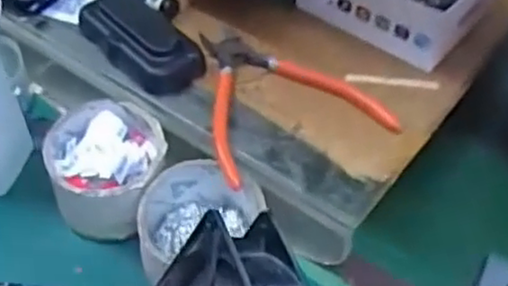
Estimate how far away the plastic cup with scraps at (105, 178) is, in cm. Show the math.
Edge pixels: (104, 99), (104, 241)
Actual size across the line of sight ≈ 9.9 cm
Size in the image = 241 − 99 = 142 px
Focal length ≈ 720 px
Depth = focal length × actual size / size in the image = 720 × 9.9 / 142 = 50.2 cm
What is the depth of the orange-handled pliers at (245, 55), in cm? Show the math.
Edge pixels: (212, 123), (401, 124)
Actual size across the line of sight ≈ 13.2 cm
Size in the image = √((401 − 212)² + (124 − 123)²) = 189 px
Depth = focal length × actual size / size in the image = 720 × 13.2 / 189 = 50.3 cm
